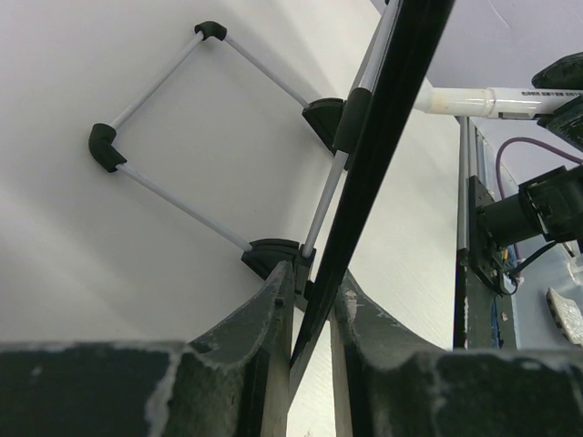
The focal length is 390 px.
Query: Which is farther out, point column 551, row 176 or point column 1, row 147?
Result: point column 551, row 176
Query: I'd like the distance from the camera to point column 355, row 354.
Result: approx. 2.4 in
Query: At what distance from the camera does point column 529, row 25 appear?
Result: approx. 24.4 in
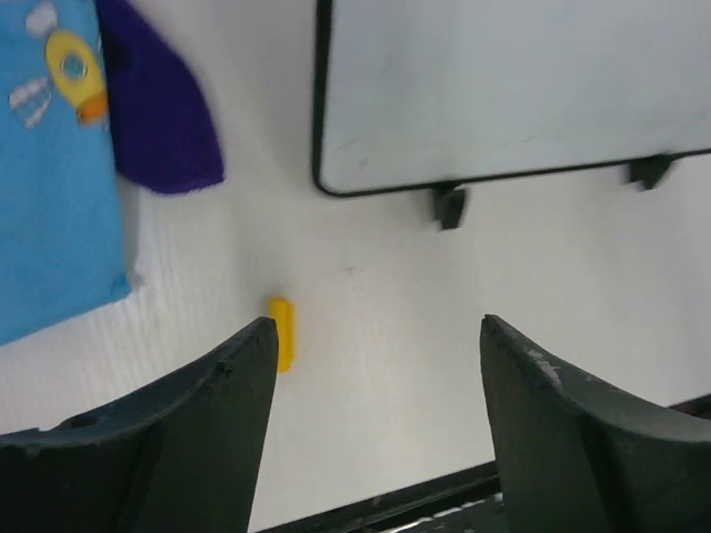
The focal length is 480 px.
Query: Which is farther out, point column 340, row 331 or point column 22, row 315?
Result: point column 340, row 331
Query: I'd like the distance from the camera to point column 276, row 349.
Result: approx. 5.7 in
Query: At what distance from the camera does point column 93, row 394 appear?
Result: approx. 10.0 in
